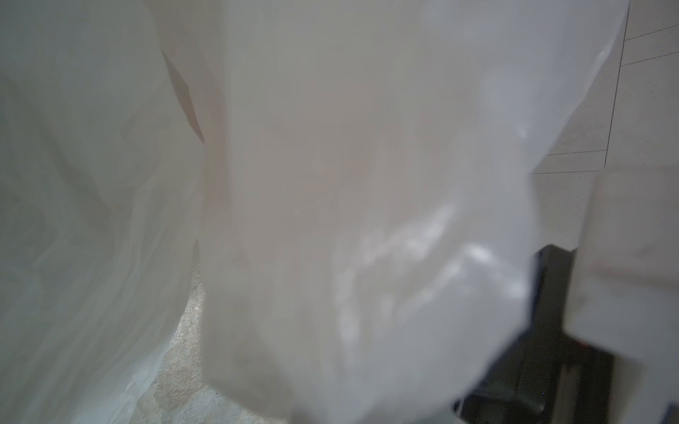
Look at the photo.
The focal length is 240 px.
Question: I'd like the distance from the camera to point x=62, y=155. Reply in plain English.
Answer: Looking through the camera, point x=62, y=155 is about 110 millimetres away.

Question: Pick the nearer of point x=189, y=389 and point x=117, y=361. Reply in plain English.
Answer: From the camera's viewpoint, the closer of point x=189, y=389 and point x=117, y=361 is point x=117, y=361.

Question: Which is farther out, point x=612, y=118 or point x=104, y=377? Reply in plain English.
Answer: Between point x=104, y=377 and point x=612, y=118, the one that lies farther from the camera is point x=612, y=118.

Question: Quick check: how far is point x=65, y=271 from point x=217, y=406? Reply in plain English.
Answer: The distance separating point x=65, y=271 and point x=217, y=406 is roughly 127 millimetres.

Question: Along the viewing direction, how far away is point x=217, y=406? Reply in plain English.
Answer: Point x=217, y=406 has a depth from the camera of 171 millimetres.

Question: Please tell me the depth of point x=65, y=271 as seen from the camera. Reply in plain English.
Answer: The z-distance from the camera to point x=65, y=271 is 114 millimetres.

